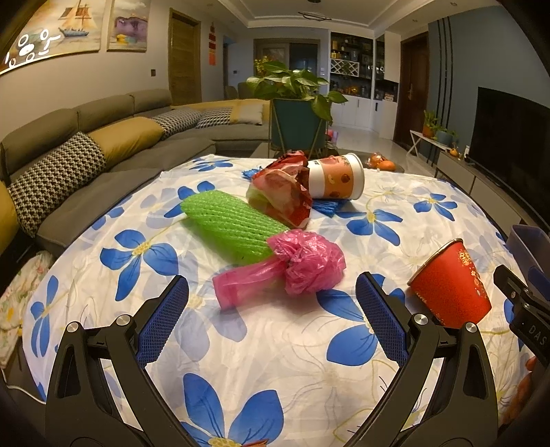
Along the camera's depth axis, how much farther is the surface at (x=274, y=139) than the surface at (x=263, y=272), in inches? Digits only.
17.2
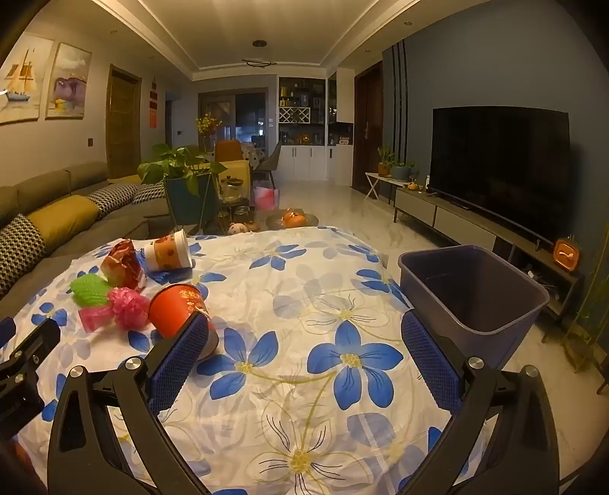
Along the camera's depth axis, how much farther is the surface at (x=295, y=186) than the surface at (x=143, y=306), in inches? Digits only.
158.1
